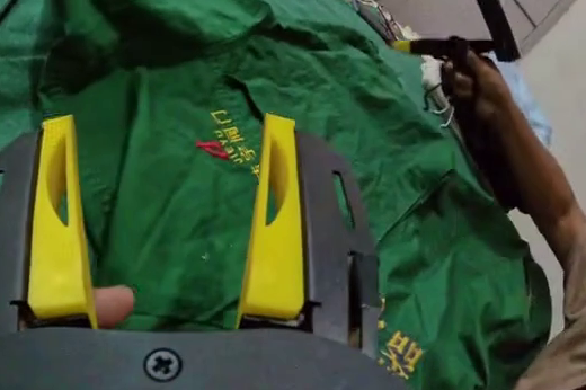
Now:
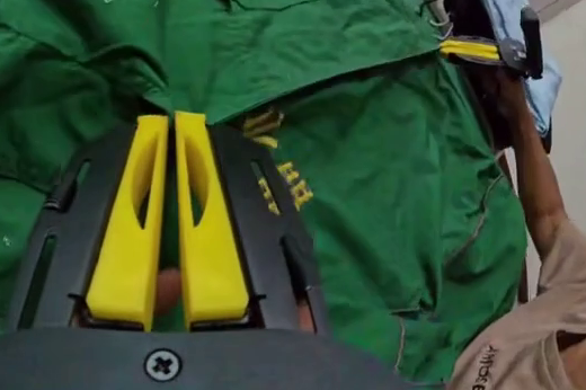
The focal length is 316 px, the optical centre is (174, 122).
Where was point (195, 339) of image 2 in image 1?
on the gripper
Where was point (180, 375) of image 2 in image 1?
on the gripper
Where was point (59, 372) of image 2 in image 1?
on the gripper
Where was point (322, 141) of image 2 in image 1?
[400, 296]
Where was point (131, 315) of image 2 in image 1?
moved
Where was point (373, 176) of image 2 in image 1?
[432, 303]
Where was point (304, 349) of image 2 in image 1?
on the gripper
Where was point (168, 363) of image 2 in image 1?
on the gripper
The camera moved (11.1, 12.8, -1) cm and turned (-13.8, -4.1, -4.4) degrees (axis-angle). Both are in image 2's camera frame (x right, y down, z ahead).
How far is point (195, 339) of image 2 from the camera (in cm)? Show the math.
Match in image 1: it moves with the camera, so can't triangulate
Depth by eye: about 5.0 cm
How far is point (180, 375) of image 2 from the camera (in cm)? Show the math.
Match in image 1: it moves with the camera, so can't triangulate
Depth by eye: about 4.5 cm
